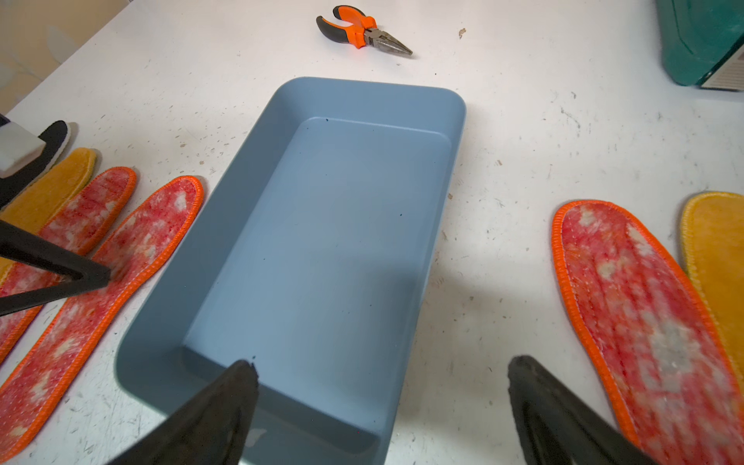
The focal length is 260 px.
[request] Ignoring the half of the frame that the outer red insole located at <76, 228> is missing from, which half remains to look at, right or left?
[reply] left
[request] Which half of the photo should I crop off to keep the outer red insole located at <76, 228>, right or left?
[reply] right
